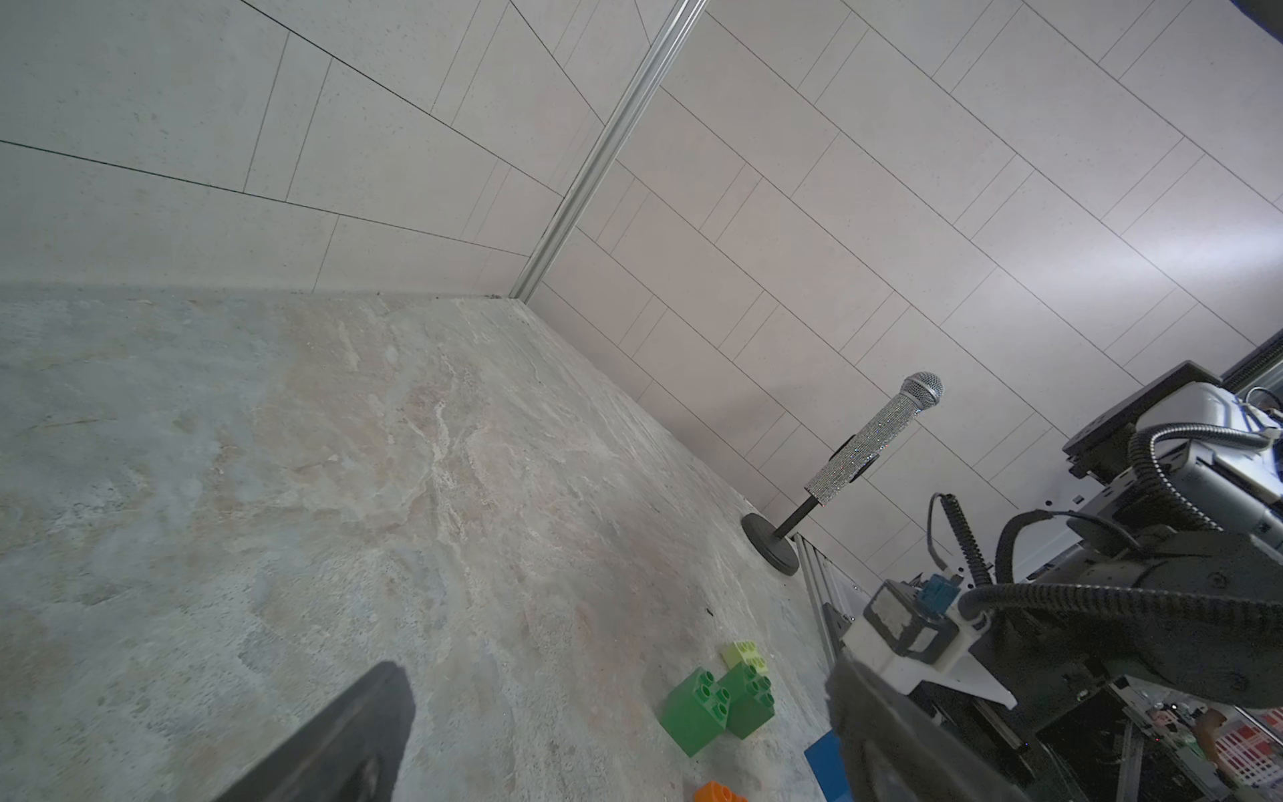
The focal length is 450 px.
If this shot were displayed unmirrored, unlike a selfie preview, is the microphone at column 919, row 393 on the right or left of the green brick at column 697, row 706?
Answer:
right
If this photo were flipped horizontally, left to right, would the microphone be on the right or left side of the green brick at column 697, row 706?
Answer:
left
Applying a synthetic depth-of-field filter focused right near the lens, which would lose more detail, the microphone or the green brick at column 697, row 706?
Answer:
the microphone
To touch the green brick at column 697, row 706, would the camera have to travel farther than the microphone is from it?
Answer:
no
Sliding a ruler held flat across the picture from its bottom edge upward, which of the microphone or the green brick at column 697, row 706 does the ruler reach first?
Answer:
the green brick
